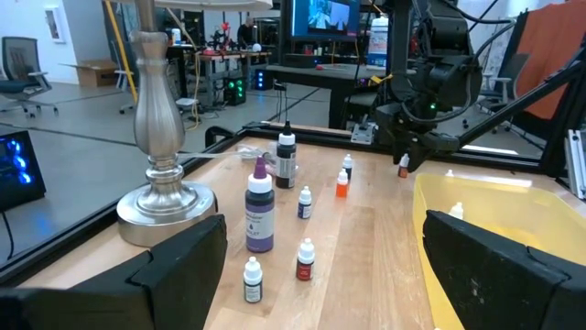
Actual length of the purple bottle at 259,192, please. ~114 millimeters
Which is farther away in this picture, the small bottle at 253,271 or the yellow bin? the yellow bin
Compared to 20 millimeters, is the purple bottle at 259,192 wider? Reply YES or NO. YES
